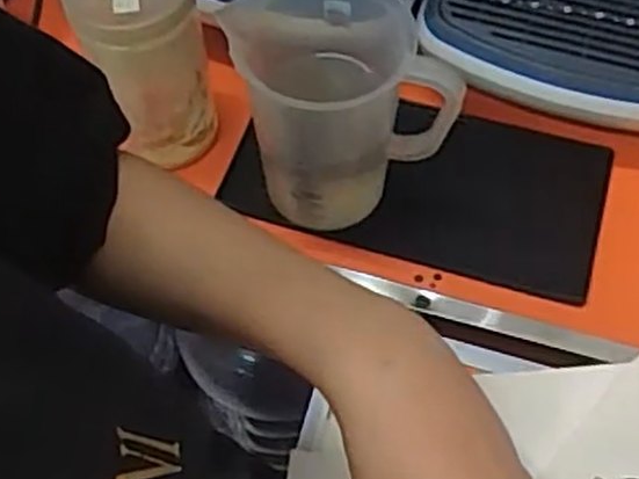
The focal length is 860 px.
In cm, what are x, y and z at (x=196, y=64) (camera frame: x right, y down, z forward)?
(-9.0, -12.8, 62.7)

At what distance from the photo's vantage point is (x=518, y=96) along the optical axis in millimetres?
681

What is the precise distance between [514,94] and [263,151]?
0.204 m

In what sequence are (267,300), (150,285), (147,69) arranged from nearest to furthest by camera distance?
(267,300) < (150,285) < (147,69)

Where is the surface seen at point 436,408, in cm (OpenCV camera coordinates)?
(4.2, 6.0, 30.9)

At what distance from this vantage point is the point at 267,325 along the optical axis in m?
0.340

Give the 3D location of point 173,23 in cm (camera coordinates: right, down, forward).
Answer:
(-9.8, -14.5, 57.5)

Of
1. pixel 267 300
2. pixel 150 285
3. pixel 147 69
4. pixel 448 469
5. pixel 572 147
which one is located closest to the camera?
pixel 448 469

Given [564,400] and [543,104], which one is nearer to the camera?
[564,400]

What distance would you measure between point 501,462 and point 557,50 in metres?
0.429

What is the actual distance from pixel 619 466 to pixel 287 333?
0.149 metres

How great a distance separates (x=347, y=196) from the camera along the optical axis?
649 mm

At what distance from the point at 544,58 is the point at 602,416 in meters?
0.378

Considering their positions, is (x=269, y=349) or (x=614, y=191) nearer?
(x=269, y=349)

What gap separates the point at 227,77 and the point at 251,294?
428 mm

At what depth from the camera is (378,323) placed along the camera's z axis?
318 mm

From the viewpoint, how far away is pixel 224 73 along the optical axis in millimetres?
741

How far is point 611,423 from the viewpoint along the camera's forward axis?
34.7 cm

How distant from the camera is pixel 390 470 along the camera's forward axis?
0.306 meters

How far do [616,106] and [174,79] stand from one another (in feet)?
1.090

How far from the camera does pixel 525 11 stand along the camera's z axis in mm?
667

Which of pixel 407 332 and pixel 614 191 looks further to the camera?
pixel 614 191

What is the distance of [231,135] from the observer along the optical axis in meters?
0.754
